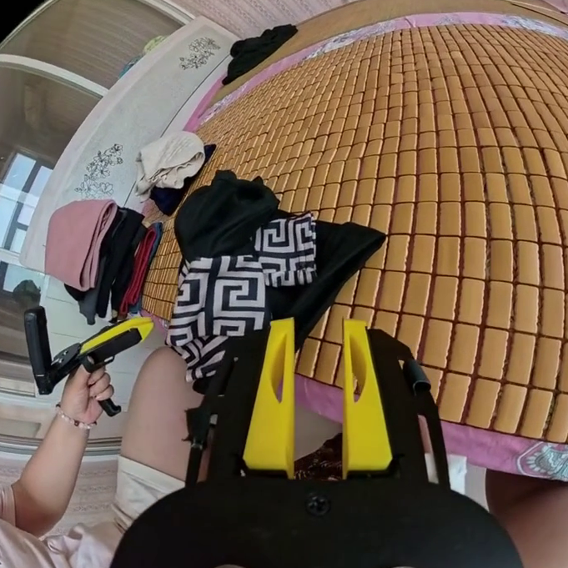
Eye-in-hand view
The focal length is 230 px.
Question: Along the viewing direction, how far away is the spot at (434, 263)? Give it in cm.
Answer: 18.5 cm

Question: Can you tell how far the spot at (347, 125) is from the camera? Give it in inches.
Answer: 12.7 in

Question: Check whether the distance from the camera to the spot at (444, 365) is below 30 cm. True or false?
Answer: True

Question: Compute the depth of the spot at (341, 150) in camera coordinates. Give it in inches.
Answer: 12.1 in

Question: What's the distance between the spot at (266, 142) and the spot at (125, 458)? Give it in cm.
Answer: 64.5 cm

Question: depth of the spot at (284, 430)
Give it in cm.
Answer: 6.1 cm

